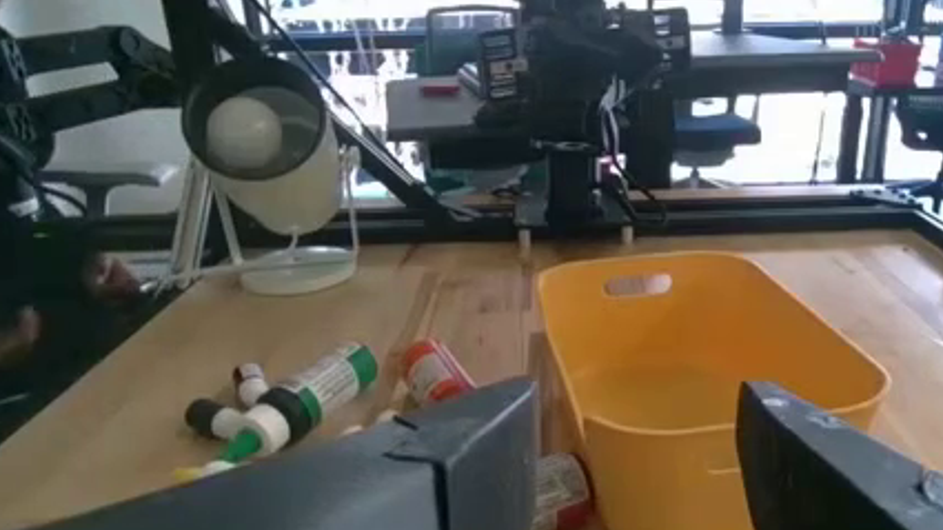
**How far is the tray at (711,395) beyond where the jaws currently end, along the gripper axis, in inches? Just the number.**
12

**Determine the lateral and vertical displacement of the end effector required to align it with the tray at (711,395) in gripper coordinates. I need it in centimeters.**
right by 7, then down by 18

